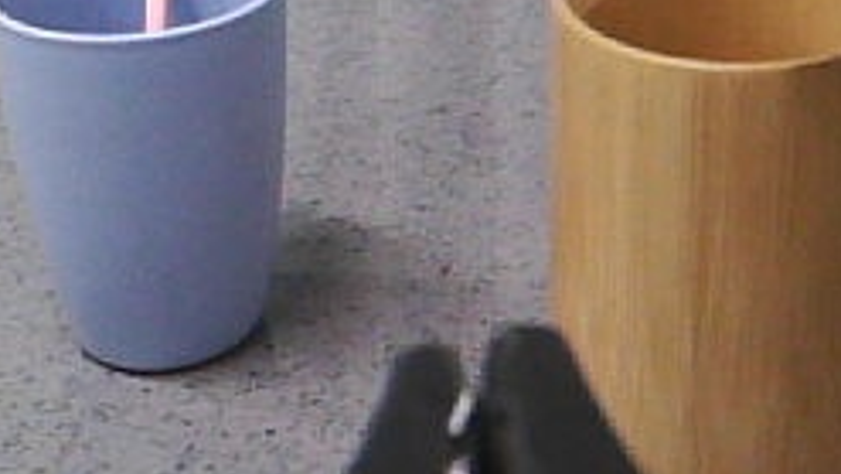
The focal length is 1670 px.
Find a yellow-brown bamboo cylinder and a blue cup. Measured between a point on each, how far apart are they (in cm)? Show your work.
Yellow-brown bamboo cylinder: at (720, 155), depth ≈ 33.2 cm
Blue cup: at (144, 131), depth ≈ 41.2 cm
Offset across the image ≈ 12.9 cm
Depth offset = 41.2 − 33.2 = 8.0 cm
Distance = √(offset across the image² + depth offset²) = √(12.9² + 8.0²) = 15.2 cm
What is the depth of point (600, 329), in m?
0.362
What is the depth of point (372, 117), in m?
0.597
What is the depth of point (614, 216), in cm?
34.7
